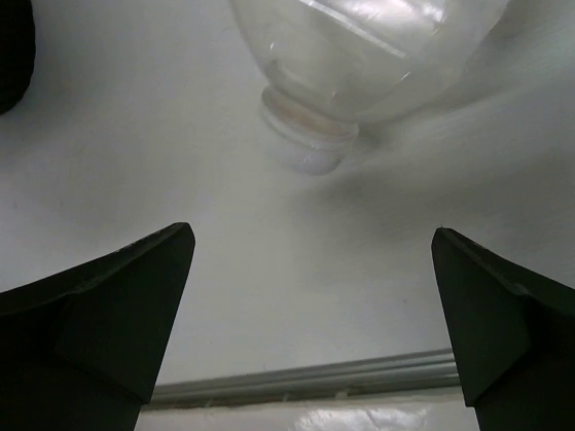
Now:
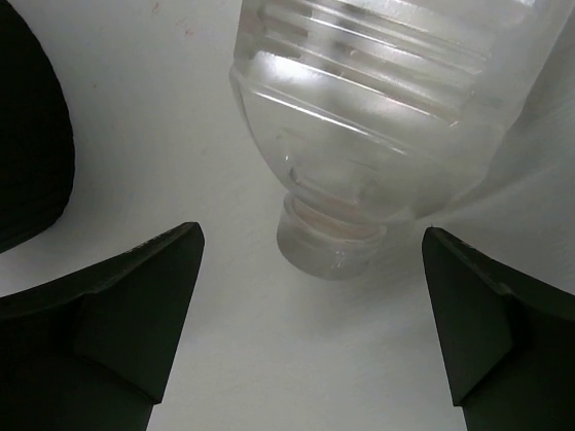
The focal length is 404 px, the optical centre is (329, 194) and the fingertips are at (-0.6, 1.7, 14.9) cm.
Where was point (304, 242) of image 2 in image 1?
[281, 135]
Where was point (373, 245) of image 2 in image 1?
[347, 143]
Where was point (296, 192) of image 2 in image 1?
[277, 83]
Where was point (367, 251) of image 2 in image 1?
[341, 148]
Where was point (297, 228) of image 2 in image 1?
[275, 121]
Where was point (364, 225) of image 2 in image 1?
[339, 121]
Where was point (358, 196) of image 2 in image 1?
[336, 91]
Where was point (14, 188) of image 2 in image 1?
out of view
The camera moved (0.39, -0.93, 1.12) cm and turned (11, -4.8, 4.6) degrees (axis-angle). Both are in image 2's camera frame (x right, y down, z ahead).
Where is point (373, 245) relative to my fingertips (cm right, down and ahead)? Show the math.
Same point in image 1: (347, 143)
Lens distortion: small
Without the rotation = (347, 143) rotated by (-11, 4.8, -4.6) degrees = (380, 218)
Shift in y = 218 - 245 = -27 px
Pixels from centre = 218 - 194 = 24 px
Depth = (focal length · move down - pixels from centre · move ahead) / shift = (404 · (-0.93) - 24 · 1.12) / (-27) = (-375.72 - 26.88) / (-27) = -402.6 / (-27) = 14.9 cm
Right of the camera = (x - centre x) · depth / focal length = (373 - 329) · 14.9 / 404 = 1.6 cm
Down from the camera = (y - centre y) · depth / focal length = (245 - 194) · 14.9 / 404 = 1.9 cm
Offset = (right, down, depth) - fingertips = (1.6, 1.9, 14.9) - (-0.6, 1.7, 14.9) = (2.2, 0.2, 0.0) cm
If I closed now, would that point be between the fingertips? maybe
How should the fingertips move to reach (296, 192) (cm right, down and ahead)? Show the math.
Same point in image 1: (277, 83)
Lens distortion: small
Without the rotation = (277, 83) rotated by (-11, 4.8, -4.6) degrees = (307, 167)
Shift in y = 167 - 192 = -25 px
Pixels from centre = 167 - 194 = -27 px
Depth = (focal length · move down - pixels from centre · move ahead) / shift = (404 · (-0.93) - (-27) · 1.12) / (-25) = (-375.72 - (-30.24)) / (-25) = -345.48 / (-25) = 13.8 cm
Right of the camera = (x - centre x) · depth / focal length = (296 - 329) · 13.8 / 404 = -1.1 cm
Down from the camera = (y - centre y) · depth / focal length = (192 - 194) · 13.8 / 404 = -0.1 cm
Offset = (right, down, depth) - fingertips = (-1.1, -0.1, 13.8) - (-0.6, 1.7, 14.9) = (-0.5, -1.8, -1.1) cm
If I closed now, would that point be between the fingertips? no
